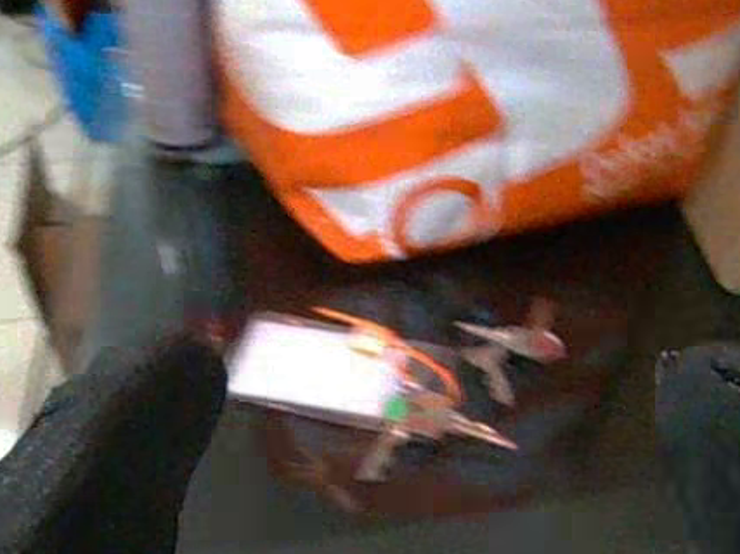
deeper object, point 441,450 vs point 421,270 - Point 421,270.
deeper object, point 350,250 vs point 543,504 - Point 350,250.
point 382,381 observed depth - 351mm.
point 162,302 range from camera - 410mm.
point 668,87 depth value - 398mm.
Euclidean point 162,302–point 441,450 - 186mm.
